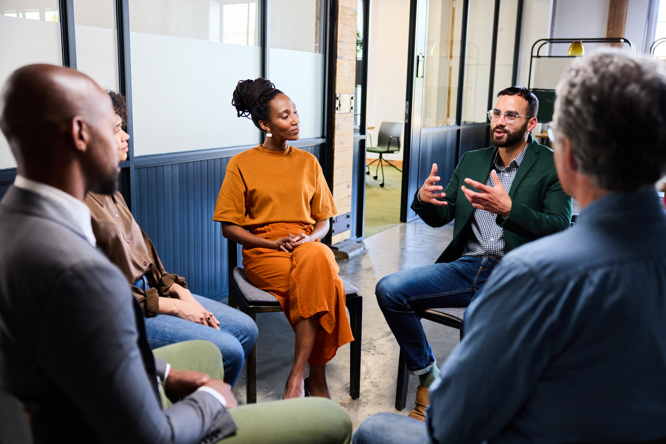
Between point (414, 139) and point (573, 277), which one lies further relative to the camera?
point (414, 139)

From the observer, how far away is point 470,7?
594cm

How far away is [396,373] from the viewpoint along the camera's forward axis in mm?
2408

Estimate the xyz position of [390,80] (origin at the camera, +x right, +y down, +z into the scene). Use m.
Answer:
(0.99, -2.43, 9.32)

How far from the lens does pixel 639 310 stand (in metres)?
0.73

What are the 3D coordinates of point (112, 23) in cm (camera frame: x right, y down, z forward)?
(-97, -87, 238)

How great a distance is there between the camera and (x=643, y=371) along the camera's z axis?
742mm

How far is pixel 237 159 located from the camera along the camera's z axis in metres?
2.30

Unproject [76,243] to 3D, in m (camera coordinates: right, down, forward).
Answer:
(-0.38, 0.03, 0.79)

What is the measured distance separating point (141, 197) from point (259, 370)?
1.00 m

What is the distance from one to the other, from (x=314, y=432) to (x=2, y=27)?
6.14ft

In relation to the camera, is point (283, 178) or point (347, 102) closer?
point (283, 178)

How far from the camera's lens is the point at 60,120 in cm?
84

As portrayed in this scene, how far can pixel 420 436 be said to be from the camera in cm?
105

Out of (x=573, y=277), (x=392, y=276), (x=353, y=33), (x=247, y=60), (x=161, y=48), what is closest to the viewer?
(x=573, y=277)

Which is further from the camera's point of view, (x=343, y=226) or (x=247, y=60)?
(x=343, y=226)

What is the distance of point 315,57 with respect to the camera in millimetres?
3713

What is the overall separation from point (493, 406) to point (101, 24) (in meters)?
2.28

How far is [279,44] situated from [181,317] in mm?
2190

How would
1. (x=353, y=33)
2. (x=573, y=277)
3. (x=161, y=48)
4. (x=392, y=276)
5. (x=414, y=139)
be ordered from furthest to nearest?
(x=414, y=139) → (x=353, y=33) → (x=161, y=48) → (x=392, y=276) → (x=573, y=277)

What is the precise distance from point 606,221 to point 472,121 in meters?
6.08

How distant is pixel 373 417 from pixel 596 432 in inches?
18.4

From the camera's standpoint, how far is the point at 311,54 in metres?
3.67
